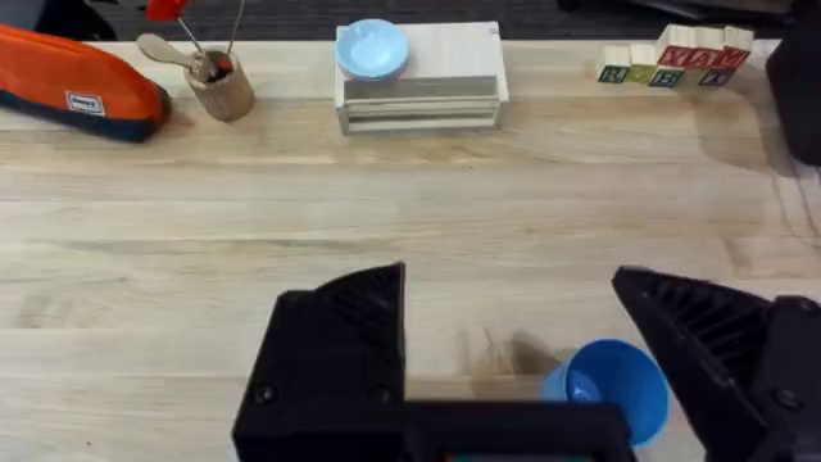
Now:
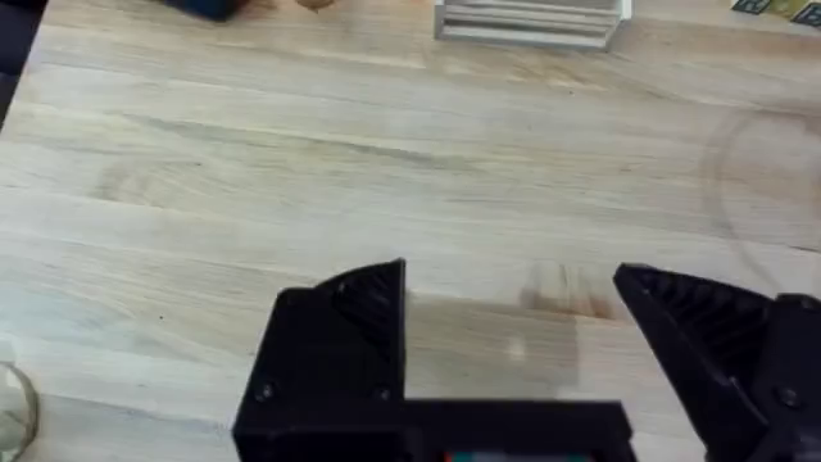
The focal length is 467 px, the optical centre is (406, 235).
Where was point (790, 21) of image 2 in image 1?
[648, 85]
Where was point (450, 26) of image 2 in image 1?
[356, 123]
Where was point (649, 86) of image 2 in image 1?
[539, 154]
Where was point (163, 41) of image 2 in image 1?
[85, 167]
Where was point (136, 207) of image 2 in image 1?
[60, 331]
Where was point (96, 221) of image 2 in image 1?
[17, 352]
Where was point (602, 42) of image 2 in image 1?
[491, 122]
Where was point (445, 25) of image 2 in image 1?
[351, 122]
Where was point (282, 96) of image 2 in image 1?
[204, 204]
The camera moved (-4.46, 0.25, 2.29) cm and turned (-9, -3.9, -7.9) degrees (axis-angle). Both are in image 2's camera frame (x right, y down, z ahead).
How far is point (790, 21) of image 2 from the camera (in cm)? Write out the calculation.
Match in image 1: (648, 85)
Lens distortion: small
Without the rotation = (648, 85) rotated by (9, 3.9, 7.9) degrees = (733, 33)
Shift in x = 733 - 790 = -57 px
Pixels from centre = 733 - 406 = 327 px
Depth = (focal length * move right - pixels from centre * move ahead) / shift = (467 * (-4.46) - 327 * 2.29) / (-57) = (-2082.82 - 748.83) / (-57) = -2831.65 / (-57) = 49.7 cm
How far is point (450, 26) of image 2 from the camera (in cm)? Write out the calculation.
Match in image 1: (356, 123)
Lens distortion: small
Without the rotation = (356, 123) rotated by (9, 3.9, 7.9) degrees = (408, 39)
Shift in x = 408 - 450 = -42 px
Pixels from centre = 408 - 406 = 2 px
Depth = (focal length * move right - pixels from centre * move ahead) / shift = (467 * (-4.46) - 2 * 2.29) / (-42) = (-2082.82 - 4.58) / (-42) = -2087.4 / (-42) = 49.7 cm
